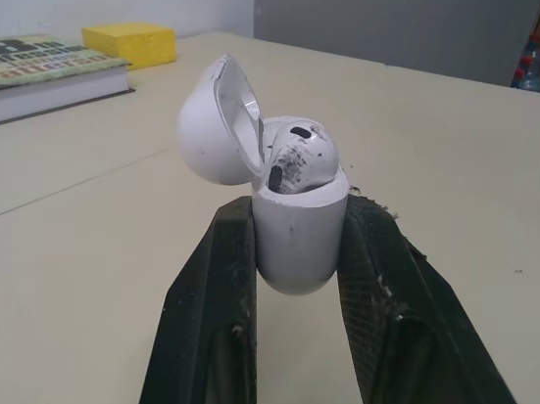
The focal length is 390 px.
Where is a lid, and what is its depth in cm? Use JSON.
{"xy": [220, 124], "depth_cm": 7.1}
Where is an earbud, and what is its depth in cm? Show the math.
Position in the image: (305, 157)
Endpoints: (303, 120), (303, 192)
Apparent span = 192 − 120 = 72 px
Real span ≈ 1.5 cm
Distance from the camera = focal length × real span / apparent span = 390 × 1.5 / 72 = 8.1 cm
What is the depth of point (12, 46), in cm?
50.5
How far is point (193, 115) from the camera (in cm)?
7.3
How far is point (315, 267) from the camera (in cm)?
7.9
